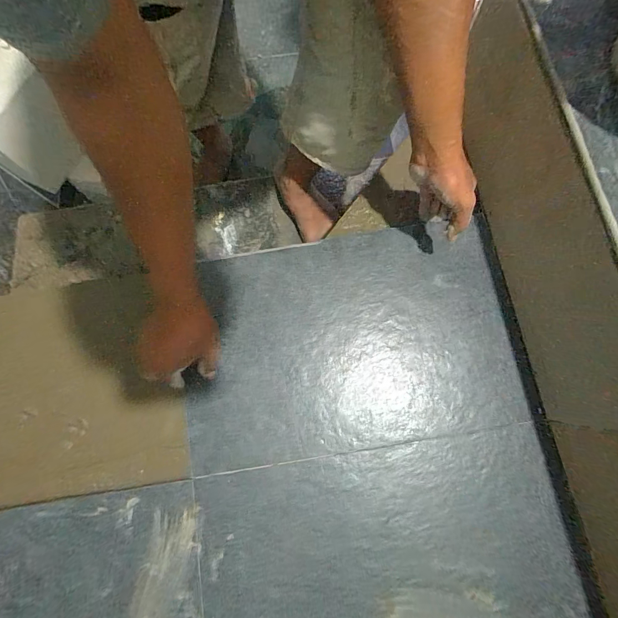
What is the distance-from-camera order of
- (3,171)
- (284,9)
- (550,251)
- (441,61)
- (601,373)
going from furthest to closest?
(284,9) > (3,171) > (550,251) > (601,373) > (441,61)

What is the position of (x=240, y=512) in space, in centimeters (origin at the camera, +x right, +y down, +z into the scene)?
(-9.7, 28.9, 48.7)

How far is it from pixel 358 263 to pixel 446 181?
0.179m

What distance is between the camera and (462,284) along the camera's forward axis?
551 millimetres

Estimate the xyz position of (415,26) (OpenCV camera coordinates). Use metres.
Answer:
(0.099, -0.265, 0.321)

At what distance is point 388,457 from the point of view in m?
0.502

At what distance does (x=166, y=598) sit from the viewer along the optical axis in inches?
18.37

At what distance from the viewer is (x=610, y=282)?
37.2 centimetres

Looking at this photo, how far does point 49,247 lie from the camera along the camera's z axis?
0.809m

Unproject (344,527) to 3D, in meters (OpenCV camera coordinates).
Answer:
(0.051, 0.309, 0.485)

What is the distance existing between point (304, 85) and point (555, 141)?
333 millimetres

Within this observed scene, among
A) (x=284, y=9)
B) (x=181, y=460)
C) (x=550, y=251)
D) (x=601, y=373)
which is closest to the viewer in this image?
(x=601, y=373)

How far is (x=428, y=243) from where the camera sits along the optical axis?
569mm

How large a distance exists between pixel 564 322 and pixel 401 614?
444 mm

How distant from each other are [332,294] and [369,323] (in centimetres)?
7.4

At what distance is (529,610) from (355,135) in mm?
700

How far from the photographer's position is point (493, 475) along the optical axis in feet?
1.621

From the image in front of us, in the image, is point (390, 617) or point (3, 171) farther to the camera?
point (3, 171)

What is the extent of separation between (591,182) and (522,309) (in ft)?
0.669

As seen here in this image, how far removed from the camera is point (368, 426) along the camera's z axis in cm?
50.8

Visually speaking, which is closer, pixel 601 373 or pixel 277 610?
pixel 601 373

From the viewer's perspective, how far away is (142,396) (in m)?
0.521

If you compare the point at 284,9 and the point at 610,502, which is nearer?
the point at 610,502
